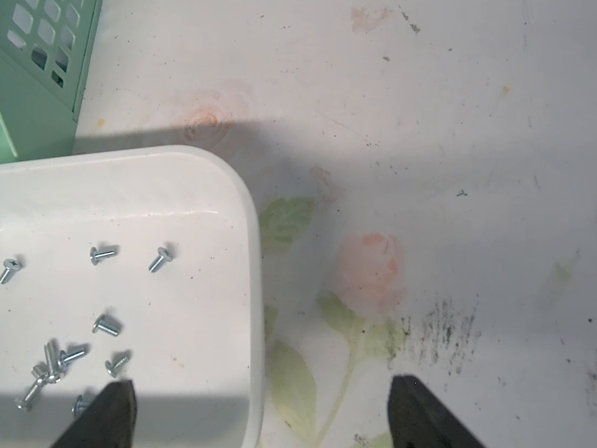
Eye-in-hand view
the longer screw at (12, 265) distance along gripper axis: 15.2 cm.
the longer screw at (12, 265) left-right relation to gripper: Left.
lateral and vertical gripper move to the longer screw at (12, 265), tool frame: 17.7 cm left, 8.4 cm down.
